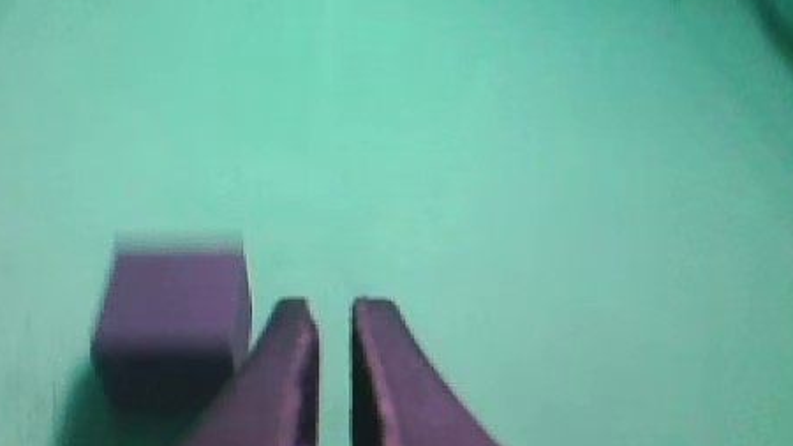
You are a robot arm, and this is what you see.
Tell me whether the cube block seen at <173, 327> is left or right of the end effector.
Left.
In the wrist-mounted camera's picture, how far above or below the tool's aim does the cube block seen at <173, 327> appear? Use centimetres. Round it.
Down by 14 centimetres.
